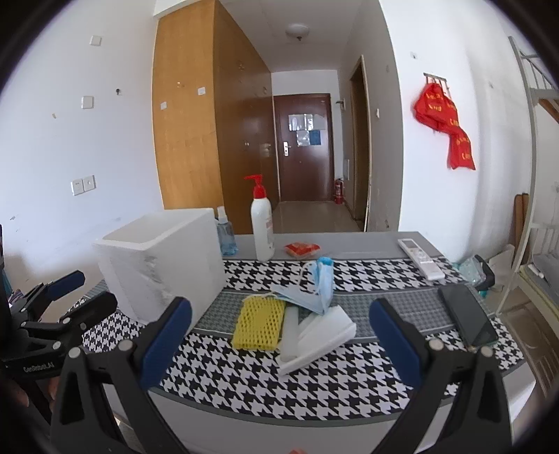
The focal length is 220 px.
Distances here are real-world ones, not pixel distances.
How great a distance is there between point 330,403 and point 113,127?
1.689 m

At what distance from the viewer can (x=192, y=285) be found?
308 mm

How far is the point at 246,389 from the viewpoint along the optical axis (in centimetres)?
21.1

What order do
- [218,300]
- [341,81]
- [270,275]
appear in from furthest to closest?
[341,81]
[270,275]
[218,300]

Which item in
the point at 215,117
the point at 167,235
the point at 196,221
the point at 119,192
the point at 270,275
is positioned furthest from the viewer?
the point at 215,117

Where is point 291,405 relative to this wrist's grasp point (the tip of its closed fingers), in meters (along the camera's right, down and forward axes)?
(0.011, 0.154, 0.058)

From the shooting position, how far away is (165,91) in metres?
1.233

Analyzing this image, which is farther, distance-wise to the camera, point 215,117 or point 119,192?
point 215,117

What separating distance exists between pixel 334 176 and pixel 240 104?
2.406 meters

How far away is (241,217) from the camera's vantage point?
6.374 ft

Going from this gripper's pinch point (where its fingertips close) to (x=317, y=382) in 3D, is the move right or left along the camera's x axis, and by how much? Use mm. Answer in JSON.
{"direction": "right", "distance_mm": 45}

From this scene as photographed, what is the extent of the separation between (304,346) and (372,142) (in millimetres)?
2030

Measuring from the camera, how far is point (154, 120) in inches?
52.75

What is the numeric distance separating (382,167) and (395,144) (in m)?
0.356

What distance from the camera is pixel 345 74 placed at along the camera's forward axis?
7.938 feet

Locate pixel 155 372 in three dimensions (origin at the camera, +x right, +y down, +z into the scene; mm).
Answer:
(-49, 53, 61)

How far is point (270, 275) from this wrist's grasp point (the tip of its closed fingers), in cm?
32.3

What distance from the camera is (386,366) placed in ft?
0.711

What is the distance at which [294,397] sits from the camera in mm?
198

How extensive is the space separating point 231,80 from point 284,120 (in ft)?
7.080

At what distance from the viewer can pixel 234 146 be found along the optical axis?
1.715 meters

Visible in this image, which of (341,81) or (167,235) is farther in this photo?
(341,81)

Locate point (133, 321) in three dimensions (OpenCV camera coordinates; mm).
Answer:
(-277, 159, 313)

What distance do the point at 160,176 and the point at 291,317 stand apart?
5.640 ft

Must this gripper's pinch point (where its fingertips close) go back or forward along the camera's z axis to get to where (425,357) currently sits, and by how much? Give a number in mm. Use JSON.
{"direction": "back", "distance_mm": 73}

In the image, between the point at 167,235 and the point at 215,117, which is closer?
the point at 167,235

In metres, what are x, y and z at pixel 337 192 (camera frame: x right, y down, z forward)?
(1.019, -0.792, 3.649)
